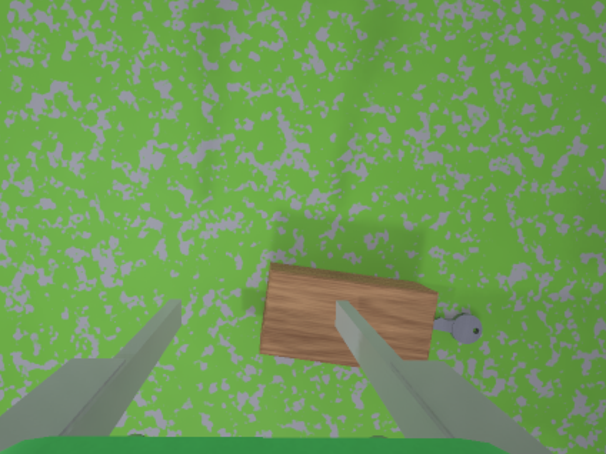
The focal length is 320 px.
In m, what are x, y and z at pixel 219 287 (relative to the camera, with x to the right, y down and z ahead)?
(-0.056, 0.038, 0.201)

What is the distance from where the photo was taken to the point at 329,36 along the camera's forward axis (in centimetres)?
20.2

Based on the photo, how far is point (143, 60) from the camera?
188mm

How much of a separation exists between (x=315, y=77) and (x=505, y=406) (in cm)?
24.4

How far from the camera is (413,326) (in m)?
0.188

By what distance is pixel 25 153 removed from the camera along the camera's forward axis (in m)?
0.181

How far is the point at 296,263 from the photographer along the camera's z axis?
0.207 m

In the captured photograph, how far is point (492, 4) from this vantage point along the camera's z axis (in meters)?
0.214

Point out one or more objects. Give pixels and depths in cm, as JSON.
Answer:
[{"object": "block", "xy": [313, 313], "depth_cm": 18.0}, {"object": "key", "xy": [460, 327], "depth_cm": 21.9}]

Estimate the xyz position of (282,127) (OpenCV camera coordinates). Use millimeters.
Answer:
(-16, -63, 201)

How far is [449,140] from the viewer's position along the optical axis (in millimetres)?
215

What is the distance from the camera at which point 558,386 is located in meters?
0.233
